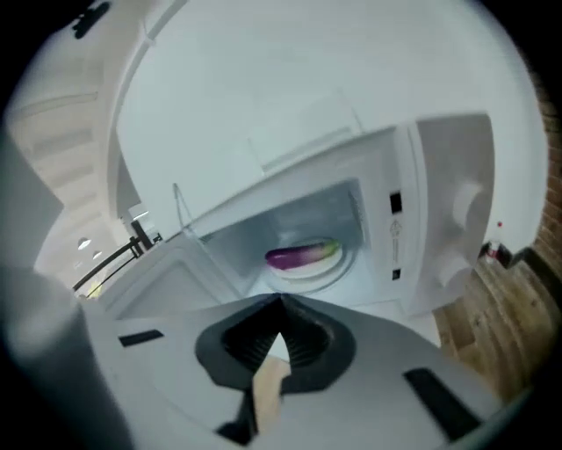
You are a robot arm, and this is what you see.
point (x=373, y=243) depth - 139 mm
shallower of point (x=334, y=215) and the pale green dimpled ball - not found
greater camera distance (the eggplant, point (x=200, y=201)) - point (x=200, y=201)
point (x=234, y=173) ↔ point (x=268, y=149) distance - 181 mm
